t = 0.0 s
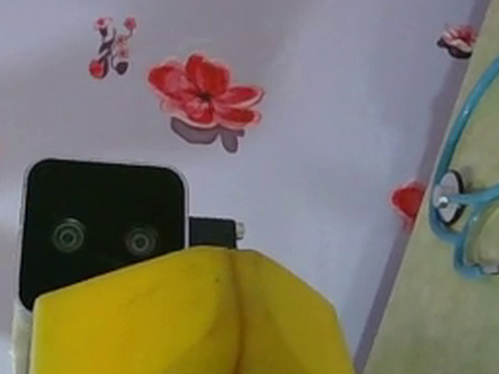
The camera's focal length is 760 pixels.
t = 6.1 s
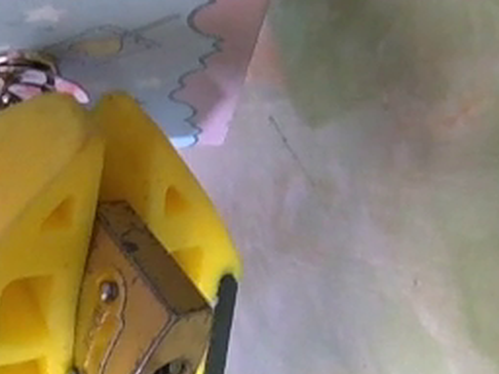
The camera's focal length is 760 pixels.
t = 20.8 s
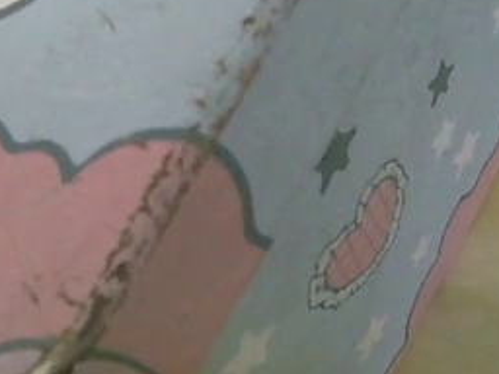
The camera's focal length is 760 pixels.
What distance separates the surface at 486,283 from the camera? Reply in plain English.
That's 11 cm.
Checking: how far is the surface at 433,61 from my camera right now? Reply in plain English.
Looks like 8 cm.
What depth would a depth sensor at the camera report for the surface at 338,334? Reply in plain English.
It's roughly 9 cm from the lens.
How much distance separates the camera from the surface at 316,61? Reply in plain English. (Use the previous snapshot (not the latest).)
18 cm.
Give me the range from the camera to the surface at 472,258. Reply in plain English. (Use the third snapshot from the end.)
The depth is 57 cm.
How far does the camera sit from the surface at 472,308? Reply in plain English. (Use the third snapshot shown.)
Around 11 cm.
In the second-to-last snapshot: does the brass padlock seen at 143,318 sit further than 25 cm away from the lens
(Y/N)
N.
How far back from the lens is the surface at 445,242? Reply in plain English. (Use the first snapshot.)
Roughly 63 cm.
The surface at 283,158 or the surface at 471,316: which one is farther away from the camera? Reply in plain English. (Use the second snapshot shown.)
The farther one is the surface at 283,158.
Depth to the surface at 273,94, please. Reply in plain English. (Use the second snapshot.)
Maybe 22 cm.
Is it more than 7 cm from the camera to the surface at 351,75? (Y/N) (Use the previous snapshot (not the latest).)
Y.
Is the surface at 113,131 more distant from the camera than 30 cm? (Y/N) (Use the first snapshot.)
Y.
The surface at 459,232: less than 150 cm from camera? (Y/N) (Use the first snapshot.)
Y.
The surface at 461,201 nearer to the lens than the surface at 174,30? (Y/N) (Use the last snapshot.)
N.
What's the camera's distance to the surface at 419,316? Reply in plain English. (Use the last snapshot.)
Approximately 11 cm.
